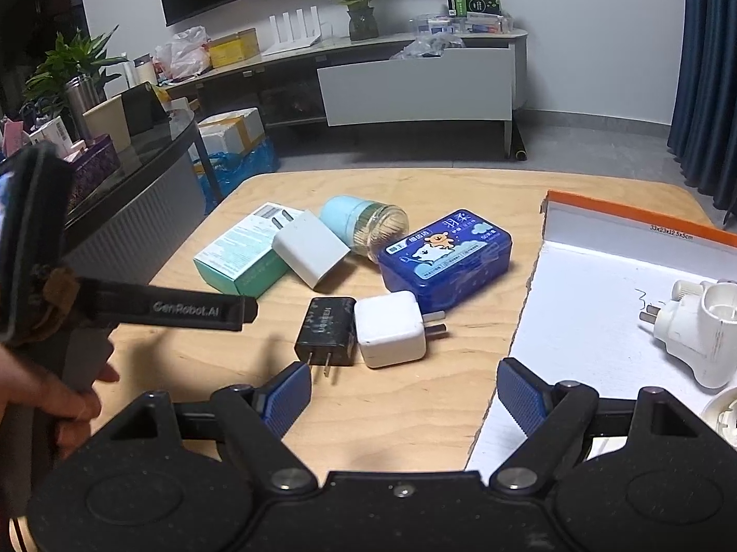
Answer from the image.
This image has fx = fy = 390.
[request] Going by the photo, to move the blue printed tin near x=446, y=258 to where the large white wall charger near x=311, y=250 is, would you go right or left?
[reply] left
[request] Which side of the image would the blue printed tin near x=446, y=258 move toward on its way to the black charger near x=329, y=330, the left or the right?
[reply] left
[request] Is a gripper opening of 0.026 meters wide enough to fit around the small white cube charger near x=391, y=336?
[reply] no
[request] In the image, does the light-blue cap near x=336, y=213 appear up or down from the small white cube charger near x=391, y=336?
[reply] up
[request] Starting from the small white cube charger near x=391, y=336, which way in the image do you go to reach the large white wall charger near x=311, y=250: up or down?
[reply] up
[request] Using the wrist camera's axes, express the position of the blue printed tin near x=446, y=258 relative to the light-blue cap near x=336, y=213 as left/right, up/down and forward/back distances. Measure in metres. Use signs: + is left and up and forward.
[reply] (-0.083, -0.038, -0.046)
